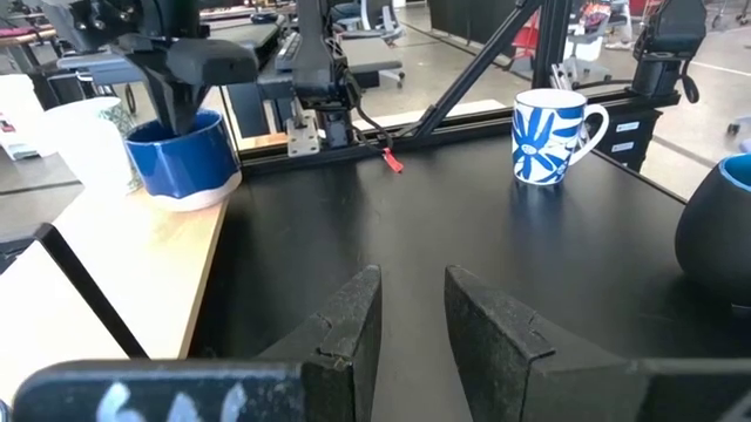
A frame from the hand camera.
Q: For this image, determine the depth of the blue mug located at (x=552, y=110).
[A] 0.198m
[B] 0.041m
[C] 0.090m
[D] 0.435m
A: [D] 0.435m
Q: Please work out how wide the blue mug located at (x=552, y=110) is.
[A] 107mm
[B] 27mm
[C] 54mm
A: [A] 107mm
